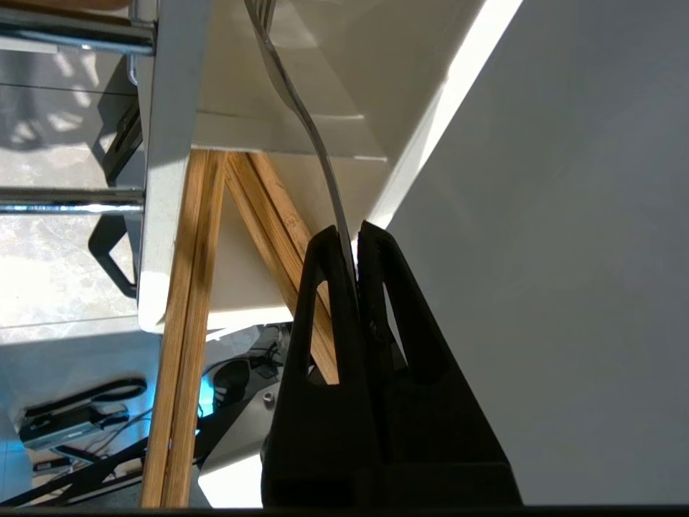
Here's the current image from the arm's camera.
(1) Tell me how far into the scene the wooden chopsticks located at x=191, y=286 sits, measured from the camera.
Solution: 16.7 centimeters
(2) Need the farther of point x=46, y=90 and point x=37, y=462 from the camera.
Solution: point x=37, y=462
